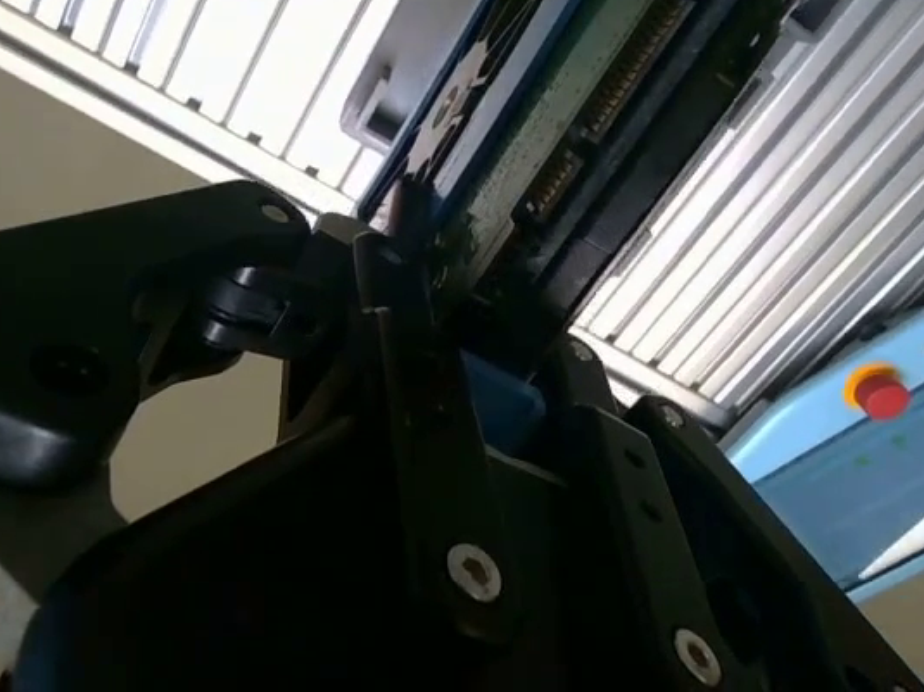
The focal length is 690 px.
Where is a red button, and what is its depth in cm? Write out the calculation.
Pixel: (881, 394)
Endpoints: (882, 375), (882, 418)
Apparent size = 418 - 375 = 43 px
Real size ≈ 2.8 cm
Depth = focal length · real size / apparent size = 690 · 2.8 / 43 = 44.9 cm
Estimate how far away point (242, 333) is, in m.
0.107
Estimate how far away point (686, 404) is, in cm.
51.2
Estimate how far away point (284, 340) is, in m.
0.110
